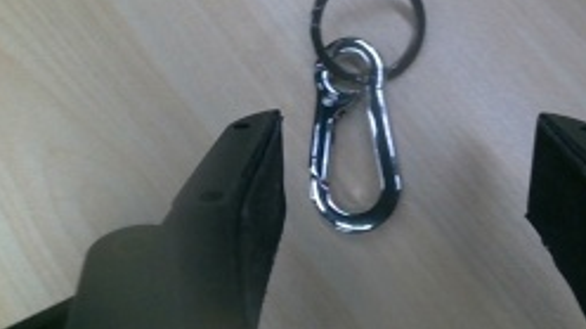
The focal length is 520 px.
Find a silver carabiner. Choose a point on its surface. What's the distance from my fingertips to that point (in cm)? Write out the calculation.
Where the fingertips would meet: at (403, 150), depth: about 11.2 cm
Silver carabiner: at (336, 98), depth: about 13.7 cm
Ahead = object depth - fingertip depth = 13.7 - 11.2 = 2.5 cm
Right of the fingertips: about -1.6 cm
Down from the fingertips: about -1.2 cm
Total distance = sqrt(ahead^2 + right^2 + down^2) = sqrt(2.5^2 + (-1.6)^2 + (-1.2)^2) = 3.2 cm
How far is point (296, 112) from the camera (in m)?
0.139
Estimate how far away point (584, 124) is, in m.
0.092
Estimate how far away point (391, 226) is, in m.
0.135
